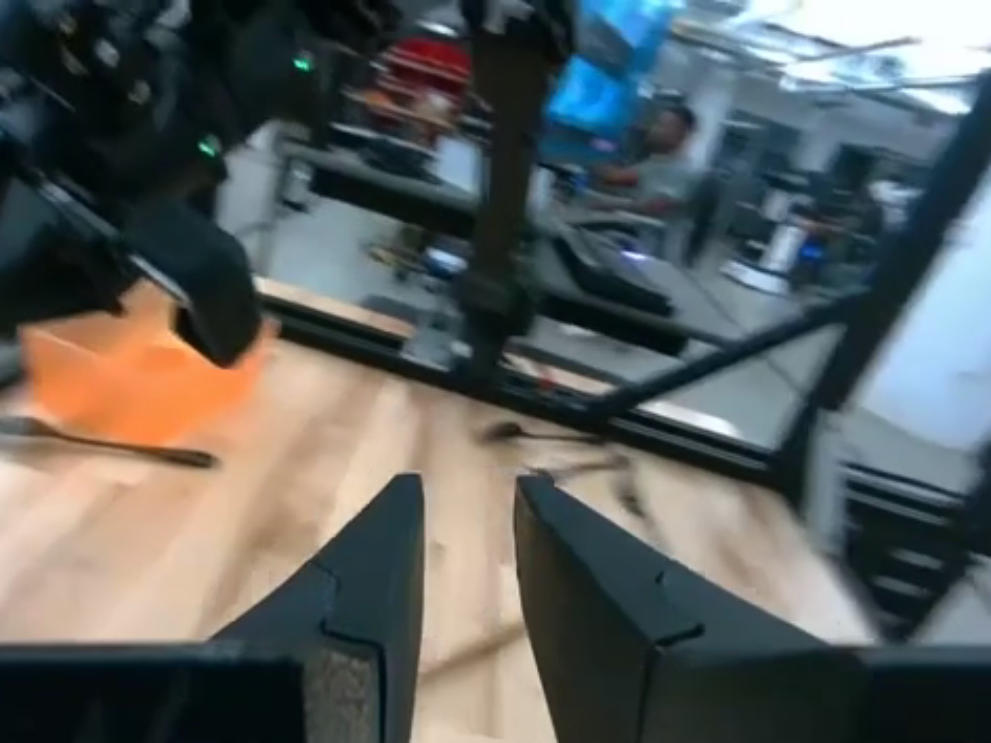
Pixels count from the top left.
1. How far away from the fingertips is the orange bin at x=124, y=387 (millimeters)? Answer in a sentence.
The straight-line distance between the gripper tips and the orange bin at x=124, y=387 is 448 mm.
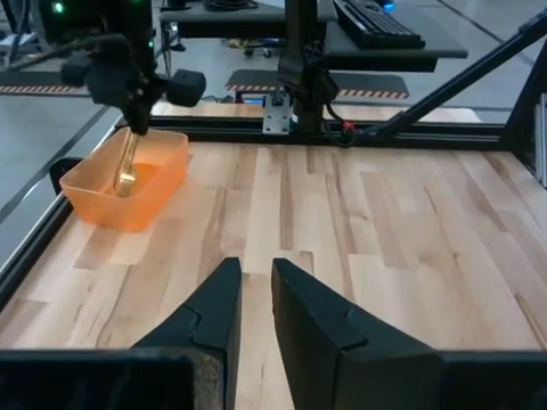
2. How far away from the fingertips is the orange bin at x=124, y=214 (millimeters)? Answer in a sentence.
The straight-line distance between the gripper tips and the orange bin at x=124, y=214 is 419 mm.
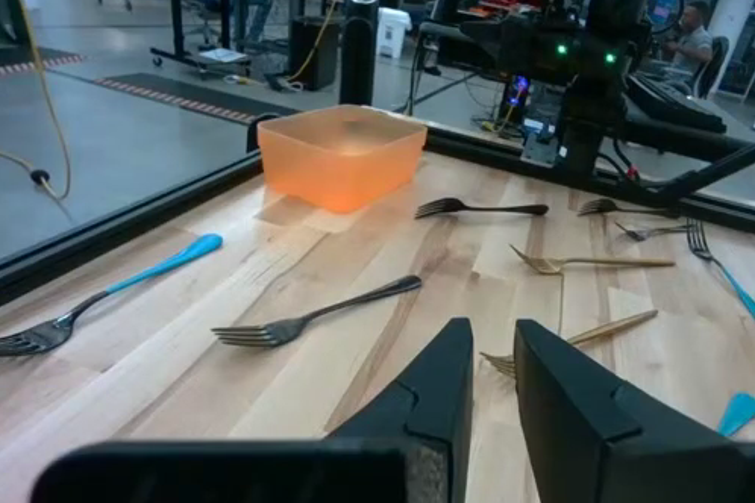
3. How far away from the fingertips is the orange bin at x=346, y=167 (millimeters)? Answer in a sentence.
The straight-line distance between the gripper tips and the orange bin at x=346, y=167 is 423 mm.
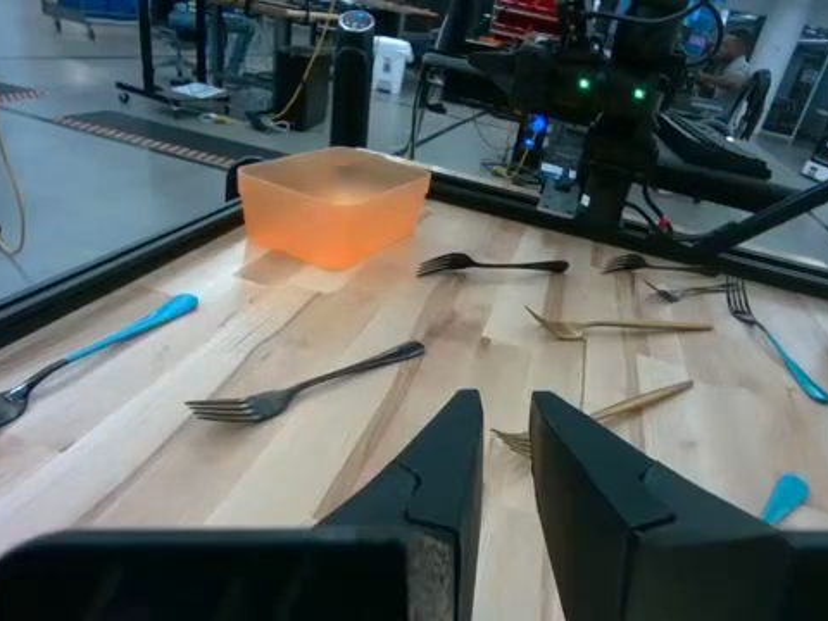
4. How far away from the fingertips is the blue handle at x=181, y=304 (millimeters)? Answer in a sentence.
The straight-line distance between the gripper tips and the blue handle at x=181, y=304 is 370 mm.
